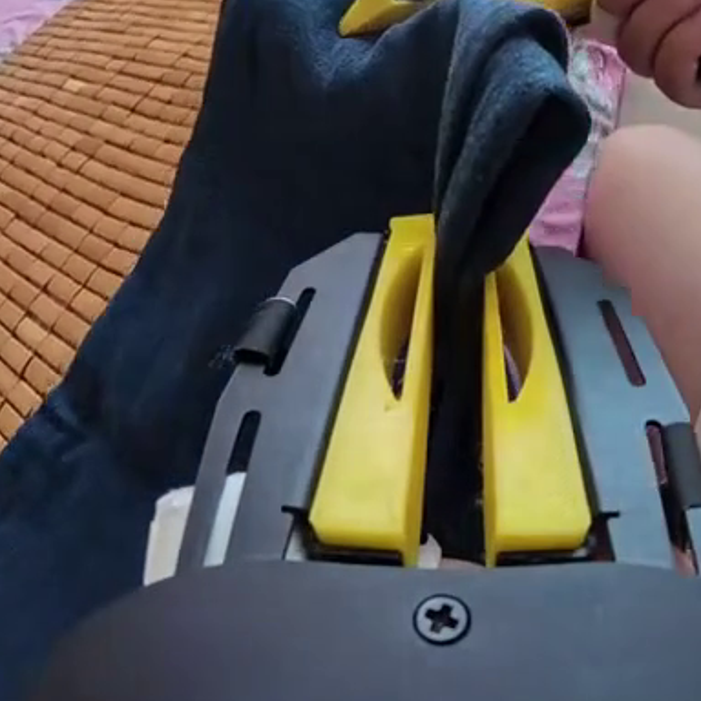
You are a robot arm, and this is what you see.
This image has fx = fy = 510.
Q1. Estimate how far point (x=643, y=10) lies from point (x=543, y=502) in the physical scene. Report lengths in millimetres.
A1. 197 mm.

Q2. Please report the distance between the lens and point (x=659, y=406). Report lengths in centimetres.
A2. 7.3 cm.

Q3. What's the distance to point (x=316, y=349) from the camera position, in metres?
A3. 0.089 m.

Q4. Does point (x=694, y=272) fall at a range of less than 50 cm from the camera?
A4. Yes.

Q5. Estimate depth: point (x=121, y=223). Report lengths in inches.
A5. 18.9 in.

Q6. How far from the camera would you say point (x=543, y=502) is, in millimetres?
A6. 67 mm.

